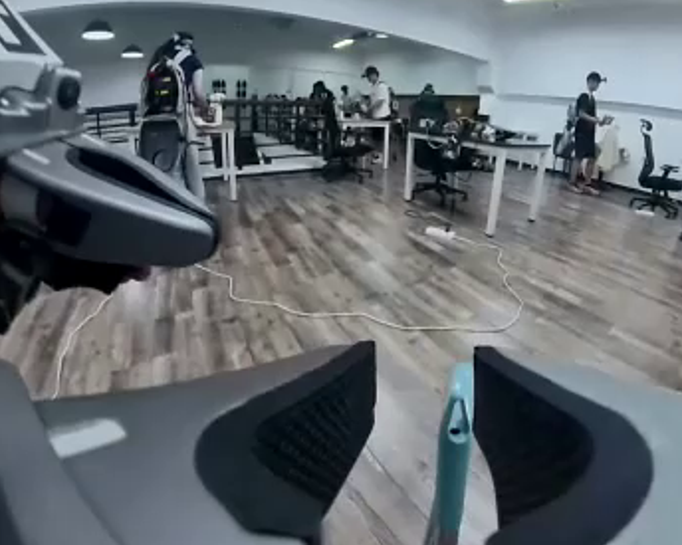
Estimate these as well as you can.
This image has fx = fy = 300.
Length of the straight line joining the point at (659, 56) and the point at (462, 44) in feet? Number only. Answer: 11.3
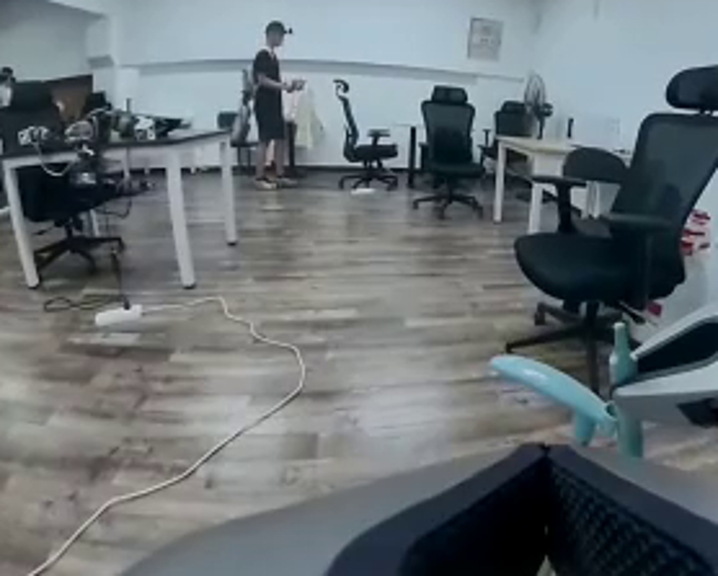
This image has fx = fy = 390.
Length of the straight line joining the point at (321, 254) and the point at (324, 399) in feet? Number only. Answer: 4.6
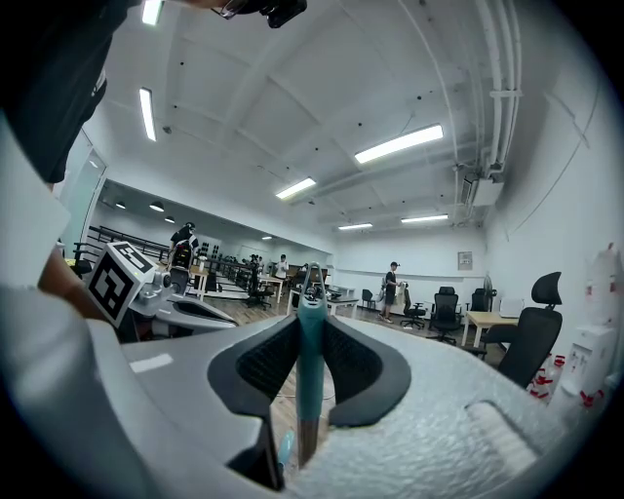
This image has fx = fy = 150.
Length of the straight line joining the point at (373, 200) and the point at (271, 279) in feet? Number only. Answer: 12.8
